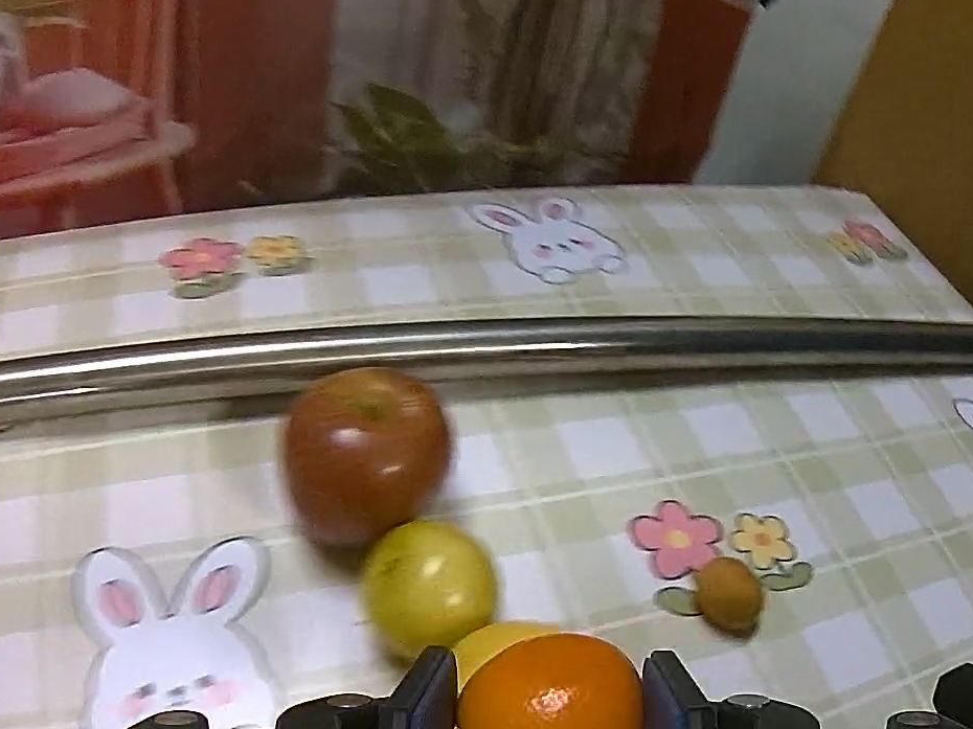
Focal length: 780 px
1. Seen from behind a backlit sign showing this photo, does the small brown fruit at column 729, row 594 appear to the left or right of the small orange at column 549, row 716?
Left
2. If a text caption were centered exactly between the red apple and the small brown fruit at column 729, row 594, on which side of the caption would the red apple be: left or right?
Left
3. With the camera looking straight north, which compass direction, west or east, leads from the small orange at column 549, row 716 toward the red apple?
West
